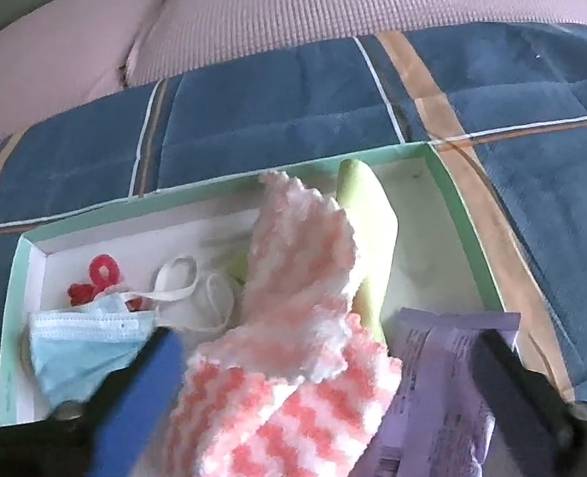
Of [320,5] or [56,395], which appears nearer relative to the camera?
[56,395]

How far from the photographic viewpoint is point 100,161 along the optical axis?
293 mm

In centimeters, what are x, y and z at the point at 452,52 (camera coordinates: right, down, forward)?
(13.7, -16.3, 28.9)

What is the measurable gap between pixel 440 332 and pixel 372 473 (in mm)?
72

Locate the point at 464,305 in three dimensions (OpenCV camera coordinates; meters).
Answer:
(0.088, 0.036, 0.185)

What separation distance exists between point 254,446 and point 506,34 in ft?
1.270

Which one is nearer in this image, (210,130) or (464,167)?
(464,167)

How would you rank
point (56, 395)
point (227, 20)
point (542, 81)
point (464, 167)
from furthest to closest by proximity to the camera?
point (227, 20) > point (542, 81) > point (464, 167) > point (56, 395)

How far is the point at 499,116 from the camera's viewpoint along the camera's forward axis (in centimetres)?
24.1

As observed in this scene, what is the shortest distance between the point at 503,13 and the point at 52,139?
504 millimetres

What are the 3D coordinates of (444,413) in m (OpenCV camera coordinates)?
(0.063, 0.076, 0.145)

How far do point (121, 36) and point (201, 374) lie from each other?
0.528 m

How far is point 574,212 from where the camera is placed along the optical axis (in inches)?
7.57

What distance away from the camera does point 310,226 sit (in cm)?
17.9

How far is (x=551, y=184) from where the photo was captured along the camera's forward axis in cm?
20.5

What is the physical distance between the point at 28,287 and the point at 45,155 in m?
0.153

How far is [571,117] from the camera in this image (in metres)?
0.226

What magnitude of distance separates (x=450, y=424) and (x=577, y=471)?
10.6cm

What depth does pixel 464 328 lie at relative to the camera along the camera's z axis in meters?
0.150

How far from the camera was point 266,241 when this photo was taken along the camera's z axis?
0.192 meters

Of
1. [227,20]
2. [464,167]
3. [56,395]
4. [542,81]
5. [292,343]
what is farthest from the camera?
[227,20]

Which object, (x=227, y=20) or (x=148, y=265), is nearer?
(x=148, y=265)

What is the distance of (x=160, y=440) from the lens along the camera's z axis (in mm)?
179
